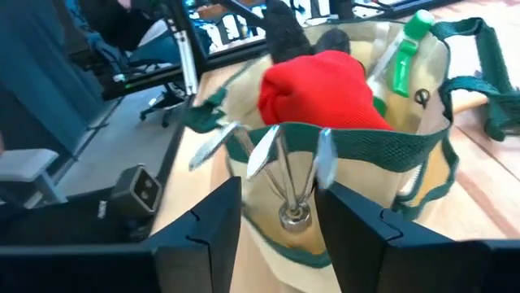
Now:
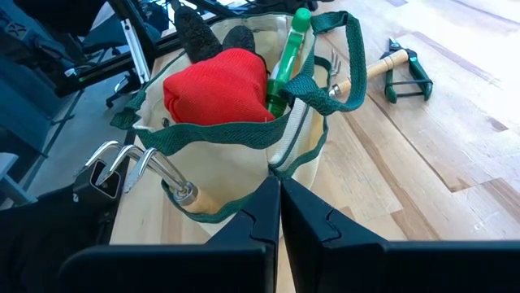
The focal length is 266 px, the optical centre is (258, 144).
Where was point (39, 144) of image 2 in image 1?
[72, 147]
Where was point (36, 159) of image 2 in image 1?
[67, 161]
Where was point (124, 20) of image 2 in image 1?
[180, 32]
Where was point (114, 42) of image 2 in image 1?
[157, 59]
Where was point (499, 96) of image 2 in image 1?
out of view
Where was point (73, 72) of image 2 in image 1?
[122, 77]
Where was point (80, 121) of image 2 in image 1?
[113, 130]
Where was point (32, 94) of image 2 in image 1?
[75, 100]
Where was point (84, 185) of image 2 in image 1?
[123, 193]
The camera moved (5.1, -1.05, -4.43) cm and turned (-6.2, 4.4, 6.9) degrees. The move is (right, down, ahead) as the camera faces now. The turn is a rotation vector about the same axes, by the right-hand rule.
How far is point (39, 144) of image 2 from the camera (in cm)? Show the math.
Same point in image 1: (72, 147)
Lens distortion: small
Corrected for the turn = (72, 147) rotated by (6.2, -4.4, -6.9) degrees = (40, 143)
Parallax in x = 40 - 39 = 1 px, too small to triangulate
Depth by eye ≈ 226.5 cm
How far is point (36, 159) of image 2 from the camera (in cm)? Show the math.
Same point in image 1: (67, 161)
Lens distortion: small
Corrected for the turn = (67, 161) rotated by (6.2, -4.4, -6.9) degrees = (37, 158)
Parallax in x = 37 - 36 = 1 px, too small to triangulate
Depth by eye ≈ 215.6 cm
